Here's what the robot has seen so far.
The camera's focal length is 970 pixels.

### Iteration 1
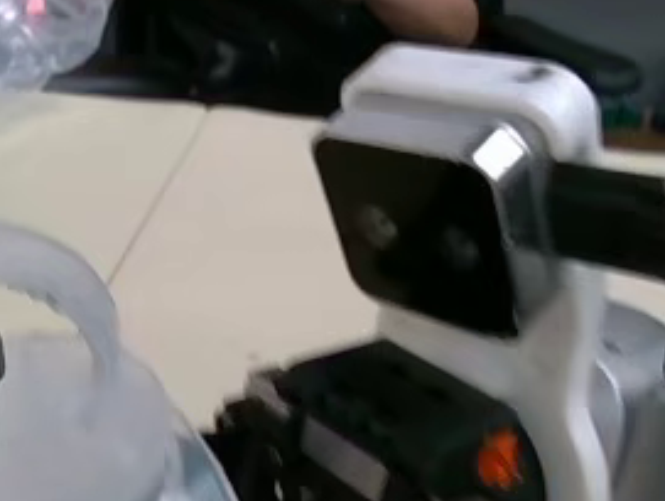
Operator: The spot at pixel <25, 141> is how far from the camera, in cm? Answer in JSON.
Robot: {"answer_cm": 63.0}

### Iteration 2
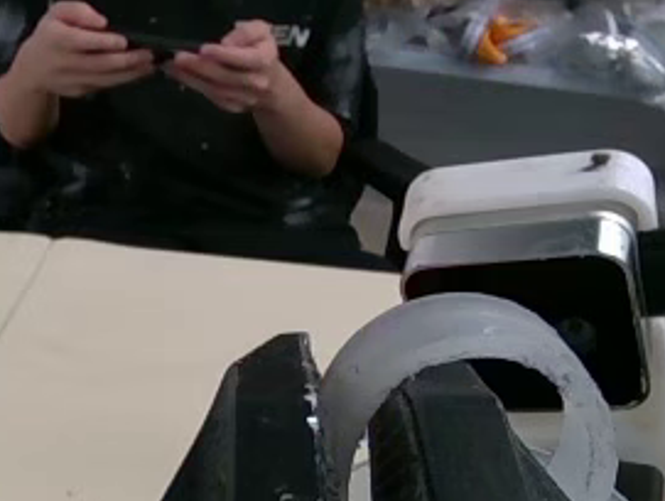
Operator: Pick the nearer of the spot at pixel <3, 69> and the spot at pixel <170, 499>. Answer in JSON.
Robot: {"answer": "spot at pixel <170, 499>"}
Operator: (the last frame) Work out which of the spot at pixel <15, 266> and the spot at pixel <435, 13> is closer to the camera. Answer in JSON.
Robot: {"answer": "spot at pixel <15, 266>"}
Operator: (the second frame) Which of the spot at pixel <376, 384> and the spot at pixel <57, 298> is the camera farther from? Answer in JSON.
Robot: {"answer": "spot at pixel <57, 298>"}
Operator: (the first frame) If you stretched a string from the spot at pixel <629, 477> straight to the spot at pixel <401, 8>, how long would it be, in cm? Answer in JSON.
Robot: {"answer_cm": 78.4}
